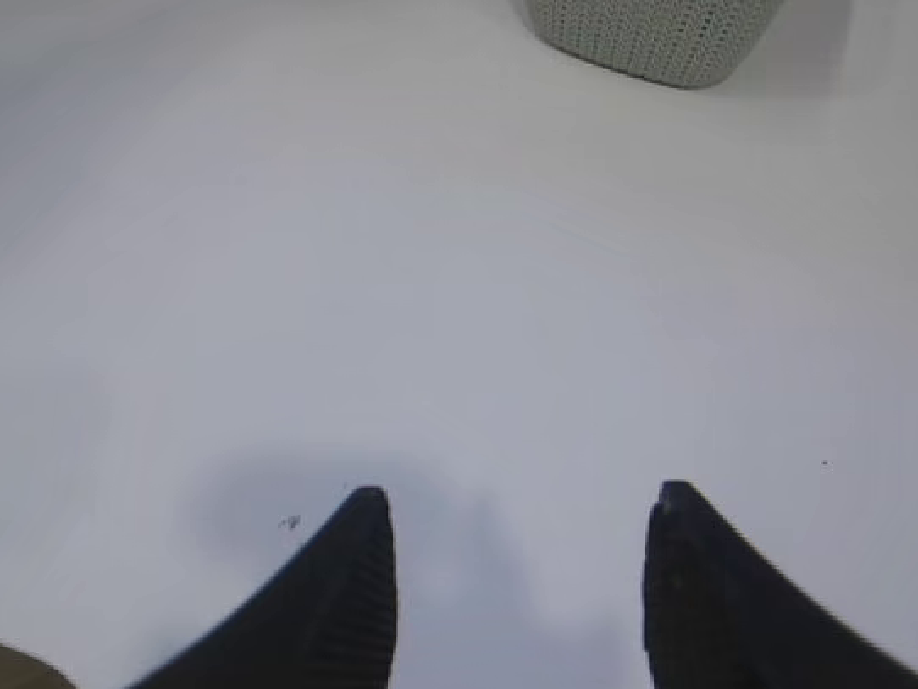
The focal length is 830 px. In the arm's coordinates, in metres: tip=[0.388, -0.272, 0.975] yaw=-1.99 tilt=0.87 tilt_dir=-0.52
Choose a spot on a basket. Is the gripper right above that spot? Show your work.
Basket: pixel (635, 17)
Going straight down, the gripper lands at: (443, 636)
Error right in the picture: about 0.091 m
Error up in the picture: about 0.300 m
Picture right, in the arm's axes = (cos(yaw), sin(yaw)) = (cos(-1.99), sin(-1.99)) = (-0.407, -0.913)
Picture up, in the arm's axes = (-sin(yaw), cos(yaw)) = (0.913, -0.407)
Move = error right * picture right + error up * picture up = 0.091 * (-0.407, -0.913) + 0.300 * (0.913, -0.407) = (0.237, -0.205) m
Target = tip + move = (0.388, -0.272) + (0.237, -0.205) = (0.625, -0.477) m
Distance to move = sqrt(0.237^2 + (-0.205)^2) = 0.313 m
Lined up (within 0.02 m)? 0.313 >= 0.02, so no
